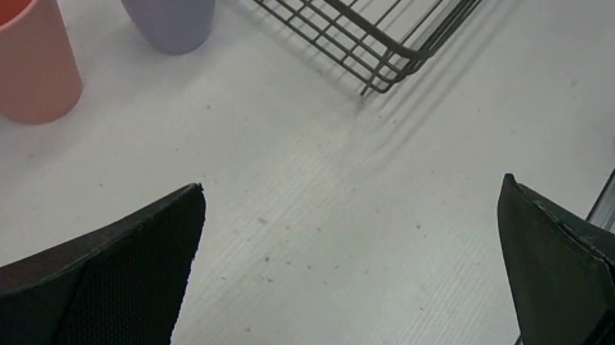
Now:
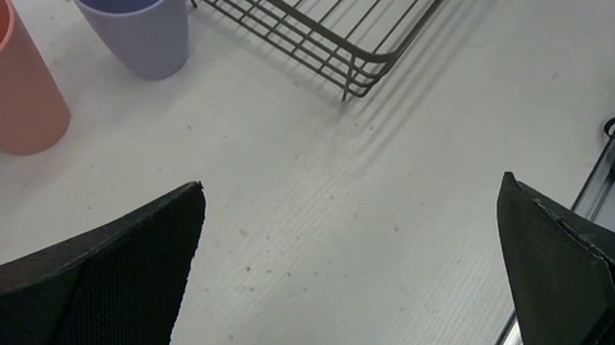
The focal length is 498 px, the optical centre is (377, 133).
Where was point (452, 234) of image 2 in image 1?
[473, 235]
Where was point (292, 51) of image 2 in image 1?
[314, 38]
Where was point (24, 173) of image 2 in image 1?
[31, 144]
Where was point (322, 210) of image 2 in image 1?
[344, 203]
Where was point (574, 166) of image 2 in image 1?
[592, 174]
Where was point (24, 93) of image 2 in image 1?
[45, 57]
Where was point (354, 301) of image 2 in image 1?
[374, 297]
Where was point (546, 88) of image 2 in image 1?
[566, 95]
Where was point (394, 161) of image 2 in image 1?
[417, 157]
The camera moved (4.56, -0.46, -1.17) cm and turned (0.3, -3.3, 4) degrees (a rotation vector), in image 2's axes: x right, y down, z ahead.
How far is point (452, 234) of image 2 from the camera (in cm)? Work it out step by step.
Match in image 1: (473, 235)
Lens distortion: small
Without the rotation = (473, 235) rotated by (-0.3, 3.3, -4) degrees = (510, 231)
Shift in x = 510 - 452 = 58 px
Pixels from centre = 510 - 377 = 133 px
Depth = (focal length * move right - pixels from centre * move ahead) / shift = (498 * 4.56 - 133 * (-1.17)) / 58 = (2270.88 - (-155.61)) / 58 = 2426.49 / 58 = 41.8 cm
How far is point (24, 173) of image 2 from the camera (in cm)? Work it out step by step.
Match in image 1: (31, 144)
Lens distortion: small
Without the rotation = (31, 144) rotated by (-0.3, 3.3, -4) degrees = (73, 168)
Shift in x = 73 - 24 = 49 px
Pixels from centre = 73 - 377 = -304 px
Depth = (focal length * move right - pixels from centre * move ahead) / shift = (498 * 4.56 - (-304) * (-1.17)) / 49 = (2270.88 - 355.68) / 49 = 1915.2 / 49 = 39.1 cm
